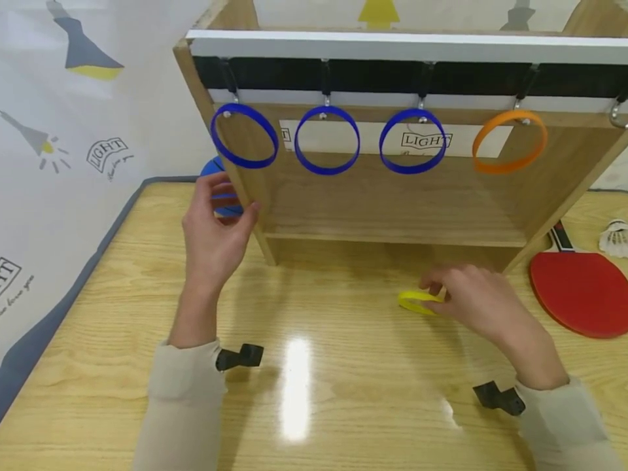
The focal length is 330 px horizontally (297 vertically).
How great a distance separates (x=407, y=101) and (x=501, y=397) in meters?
0.340

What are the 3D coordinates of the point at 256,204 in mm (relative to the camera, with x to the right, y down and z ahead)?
(-72, -43, 426)

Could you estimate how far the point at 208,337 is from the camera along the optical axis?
0.371m

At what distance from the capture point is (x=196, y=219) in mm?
368

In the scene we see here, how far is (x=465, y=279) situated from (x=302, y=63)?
0.950 feet

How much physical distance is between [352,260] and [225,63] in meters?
0.377

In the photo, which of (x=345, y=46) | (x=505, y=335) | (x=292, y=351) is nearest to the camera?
(x=345, y=46)

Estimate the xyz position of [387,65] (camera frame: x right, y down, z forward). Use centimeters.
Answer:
(5.7, -14.6, 24.9)

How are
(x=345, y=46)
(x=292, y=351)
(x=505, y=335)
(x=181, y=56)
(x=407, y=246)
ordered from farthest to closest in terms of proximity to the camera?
(x=407, y=246) → (x=292, y=351) → (x=505, y=335) → (x=181, y=56) → (x=345, y=46)

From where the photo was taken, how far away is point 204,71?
0.909ft

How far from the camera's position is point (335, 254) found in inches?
22.23

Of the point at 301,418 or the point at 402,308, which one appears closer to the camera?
the point at 301,418

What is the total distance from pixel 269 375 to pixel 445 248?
13.90 inches

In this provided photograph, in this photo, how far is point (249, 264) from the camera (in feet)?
1.856

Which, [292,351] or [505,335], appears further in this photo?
[292,351]

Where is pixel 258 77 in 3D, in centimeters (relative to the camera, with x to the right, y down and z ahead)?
(-4.4, -14.4, 27.5)

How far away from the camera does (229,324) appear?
0.504 m

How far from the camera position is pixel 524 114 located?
255mm

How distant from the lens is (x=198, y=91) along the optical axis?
293mm

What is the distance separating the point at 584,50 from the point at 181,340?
0.447 meters

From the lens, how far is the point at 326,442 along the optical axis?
397 mm

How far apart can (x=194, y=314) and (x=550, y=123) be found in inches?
15.58
